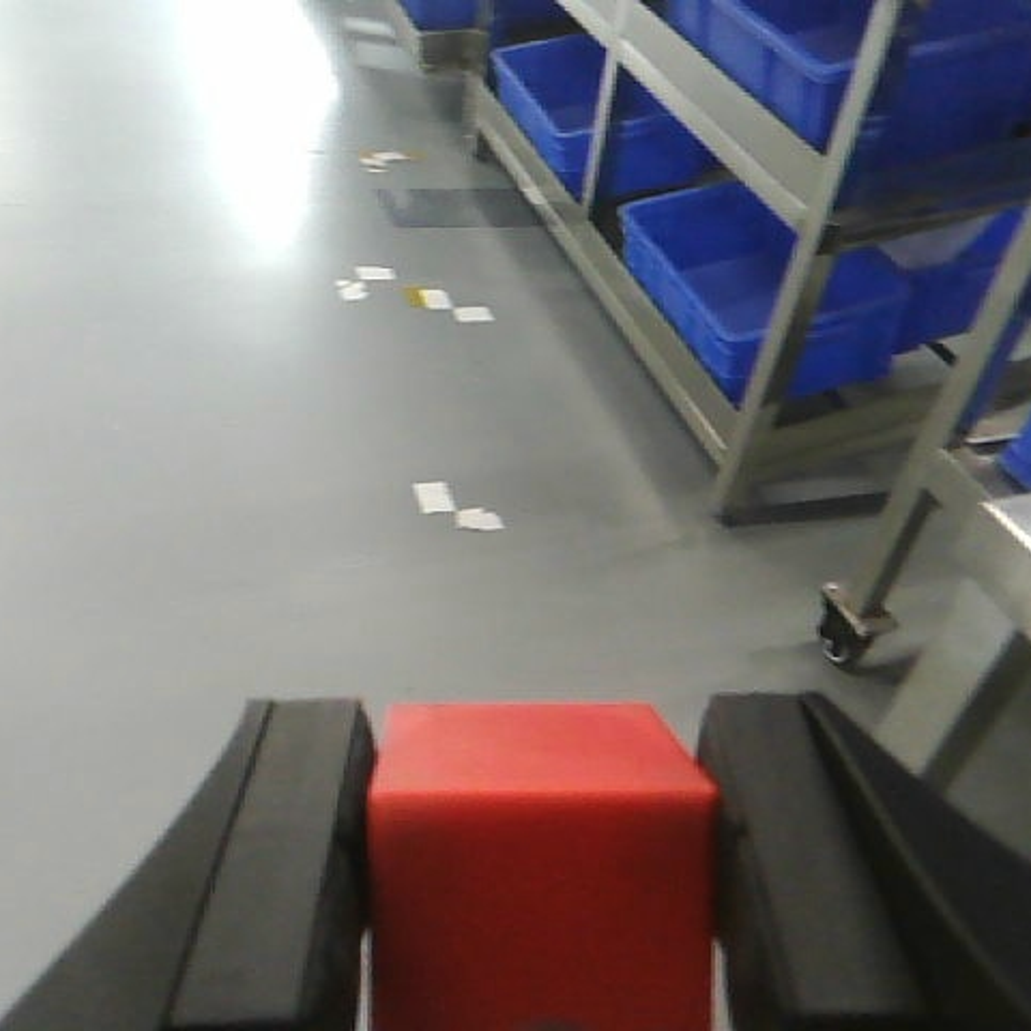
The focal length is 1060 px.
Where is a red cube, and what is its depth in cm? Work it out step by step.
Location: (542, 832)
Opposite edges: (372, 867), (709, 867)
Span in pixels = 709 - 372 = 337 px
Real span ≈ 3.2 cm
Distance from the camera = focal length * real span / span in pixels = 1060 * 3.2 / 337 = 10.1 cm
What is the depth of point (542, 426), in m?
1.77
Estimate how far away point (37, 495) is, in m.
1.48
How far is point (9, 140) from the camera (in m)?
2.23
